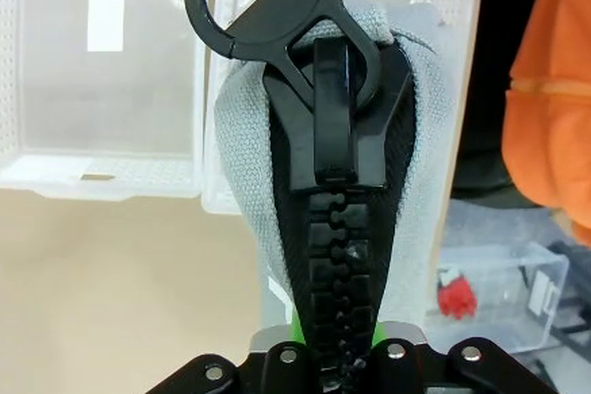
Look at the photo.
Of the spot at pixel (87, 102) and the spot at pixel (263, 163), the spot at pixel (87, 102) is lower.
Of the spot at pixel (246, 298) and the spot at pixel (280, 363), the spot at pixel (246, 298) is lower.
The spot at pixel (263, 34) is 36.2 cm above the tabletop.
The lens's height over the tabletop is 46.7 cm.
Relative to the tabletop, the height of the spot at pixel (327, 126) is 37.2 cm.
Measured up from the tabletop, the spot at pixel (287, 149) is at 36.7 cm.
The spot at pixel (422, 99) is 36.2 cm above the tabletop.
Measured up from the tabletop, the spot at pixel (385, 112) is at 36.9 cm.
